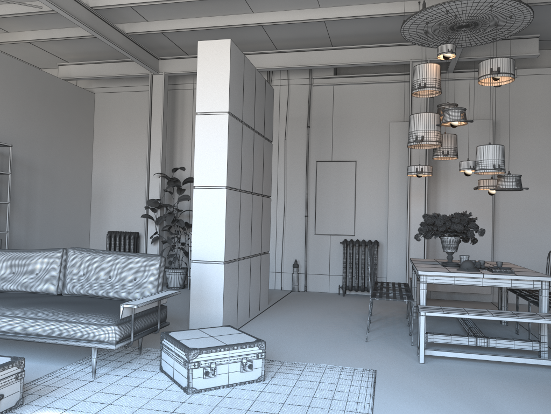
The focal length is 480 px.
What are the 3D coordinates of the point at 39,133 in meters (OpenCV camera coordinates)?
(-4.07, -1.27, 8.23)

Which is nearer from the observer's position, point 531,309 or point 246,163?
point 246,163

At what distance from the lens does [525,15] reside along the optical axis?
17.8ft

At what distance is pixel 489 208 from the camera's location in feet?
25.6

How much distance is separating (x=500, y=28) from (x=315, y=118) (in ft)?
11.6

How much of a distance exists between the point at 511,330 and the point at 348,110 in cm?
451

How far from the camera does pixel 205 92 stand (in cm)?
530

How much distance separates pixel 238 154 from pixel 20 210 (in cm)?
443

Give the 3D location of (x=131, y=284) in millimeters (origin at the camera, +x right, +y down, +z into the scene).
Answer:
(-1320, 705, 4359)

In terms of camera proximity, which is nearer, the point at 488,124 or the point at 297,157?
the point at 488,124

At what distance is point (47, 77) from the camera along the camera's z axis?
8387 mm

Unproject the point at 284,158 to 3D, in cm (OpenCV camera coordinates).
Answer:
(16, -90, 879)

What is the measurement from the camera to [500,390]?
3.67 m

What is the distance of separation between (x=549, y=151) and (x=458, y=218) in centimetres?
343

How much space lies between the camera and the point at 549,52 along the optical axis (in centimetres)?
824

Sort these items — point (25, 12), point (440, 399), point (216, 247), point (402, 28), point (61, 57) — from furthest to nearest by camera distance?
point (61, 57) → point (25, 12) → point (402, 28) → point (216, 247) → point (440, 399)

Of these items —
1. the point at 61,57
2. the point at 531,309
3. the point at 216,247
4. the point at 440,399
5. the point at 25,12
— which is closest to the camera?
the point at 440,399

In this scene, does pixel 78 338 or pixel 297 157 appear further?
pixel 297 157

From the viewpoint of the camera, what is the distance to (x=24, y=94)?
788 centimetres

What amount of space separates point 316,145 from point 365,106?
110 cm

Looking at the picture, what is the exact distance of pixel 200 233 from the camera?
5.26 metres

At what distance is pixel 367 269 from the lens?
27.5 ft

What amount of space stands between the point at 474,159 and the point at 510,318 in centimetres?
428
